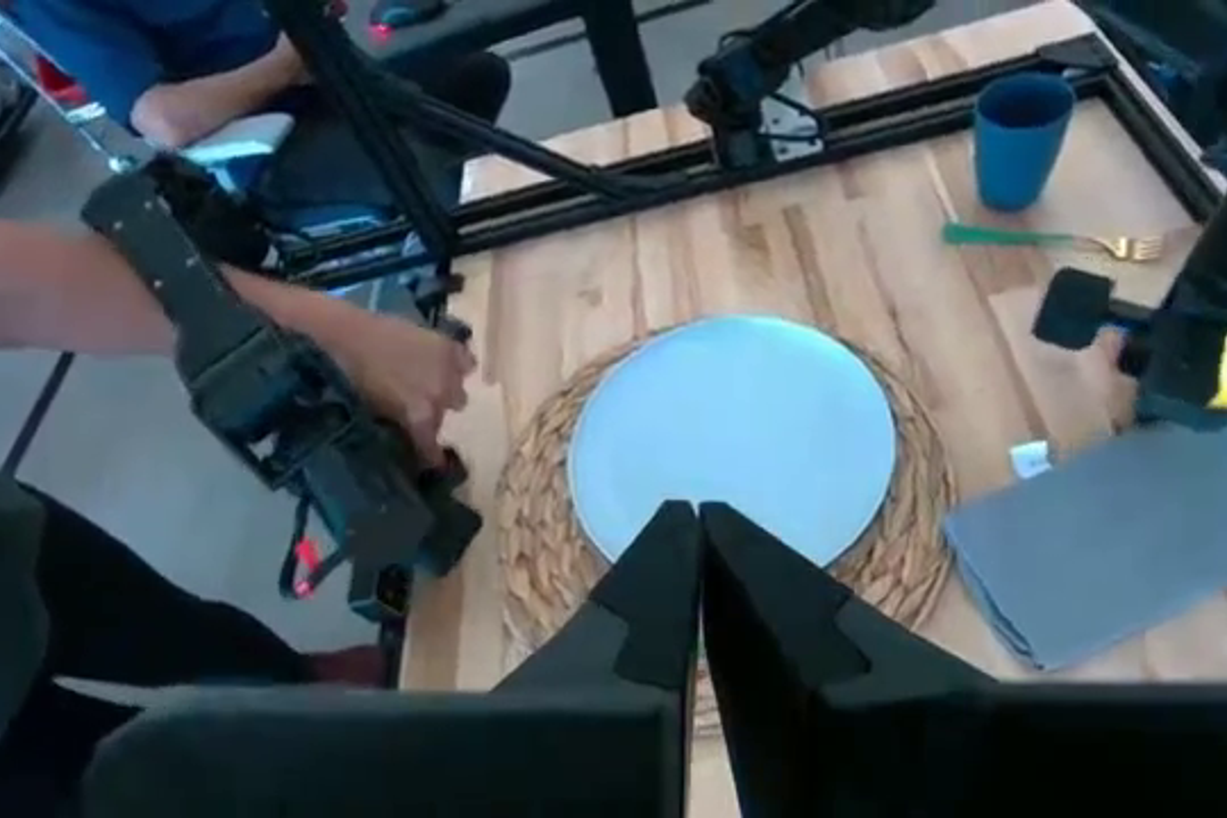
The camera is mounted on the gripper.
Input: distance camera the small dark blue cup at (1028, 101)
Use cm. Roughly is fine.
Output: 65 centimeters
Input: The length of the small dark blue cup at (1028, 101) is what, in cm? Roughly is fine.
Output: 12 centimeters
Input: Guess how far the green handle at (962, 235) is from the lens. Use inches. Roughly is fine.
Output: 28 inches
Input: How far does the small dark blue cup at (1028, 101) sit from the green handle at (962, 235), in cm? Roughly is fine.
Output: 12 centimeters
